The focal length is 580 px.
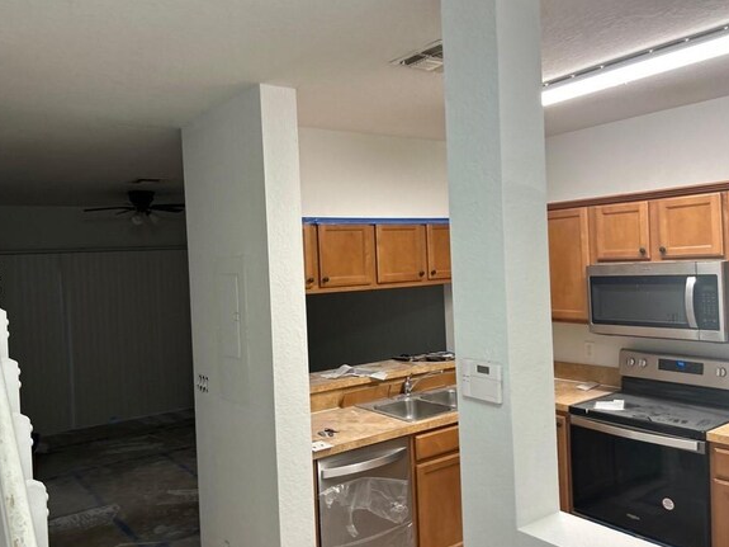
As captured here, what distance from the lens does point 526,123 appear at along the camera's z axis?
1.63m

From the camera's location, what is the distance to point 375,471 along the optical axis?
119 inches

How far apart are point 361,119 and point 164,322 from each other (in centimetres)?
532

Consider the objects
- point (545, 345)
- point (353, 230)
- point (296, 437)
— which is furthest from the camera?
point (353, 230)

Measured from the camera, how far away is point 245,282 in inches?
113

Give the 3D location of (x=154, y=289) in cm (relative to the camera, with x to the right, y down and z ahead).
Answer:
(-278, 22, 763)

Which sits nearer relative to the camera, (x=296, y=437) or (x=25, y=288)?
(x=296, y=437)

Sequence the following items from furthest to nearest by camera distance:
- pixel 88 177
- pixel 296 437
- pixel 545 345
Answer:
pixel 88 177, pixel 296 437, pixel 545 345

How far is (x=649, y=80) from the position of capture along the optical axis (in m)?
2.88

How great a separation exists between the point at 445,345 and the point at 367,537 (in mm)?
1882

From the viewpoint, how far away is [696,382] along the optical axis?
3339 millimetres

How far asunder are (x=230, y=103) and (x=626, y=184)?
253 centimetres

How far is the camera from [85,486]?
5.09m

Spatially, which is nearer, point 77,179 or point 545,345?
point 545,345

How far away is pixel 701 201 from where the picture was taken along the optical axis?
3.09m

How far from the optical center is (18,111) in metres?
2.81

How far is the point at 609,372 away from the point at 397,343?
1646mm

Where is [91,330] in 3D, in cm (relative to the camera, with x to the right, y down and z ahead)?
(-338, 71, 714)

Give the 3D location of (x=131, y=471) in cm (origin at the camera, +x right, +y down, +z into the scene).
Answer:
(-221, 187, 544)

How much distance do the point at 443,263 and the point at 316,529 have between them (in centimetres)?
191

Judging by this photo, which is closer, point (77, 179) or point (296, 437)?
point (296, 437)

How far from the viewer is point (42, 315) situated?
682 centimetres

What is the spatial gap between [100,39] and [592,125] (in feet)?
10.0
